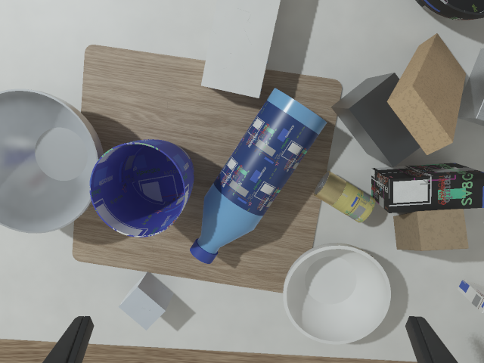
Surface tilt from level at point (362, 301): 45 degrees
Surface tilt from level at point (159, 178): 0 degrees
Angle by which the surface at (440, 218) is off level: 20 degrees
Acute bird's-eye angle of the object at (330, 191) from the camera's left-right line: 31 degrees
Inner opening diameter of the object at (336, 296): 4.4 in
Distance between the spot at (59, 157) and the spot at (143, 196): 4.4 in
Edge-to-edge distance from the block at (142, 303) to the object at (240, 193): 2.9 in
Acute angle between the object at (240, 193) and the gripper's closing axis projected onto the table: 57 degrees
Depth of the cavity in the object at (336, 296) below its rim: 1.6 in
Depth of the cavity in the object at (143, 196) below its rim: 4.0 in
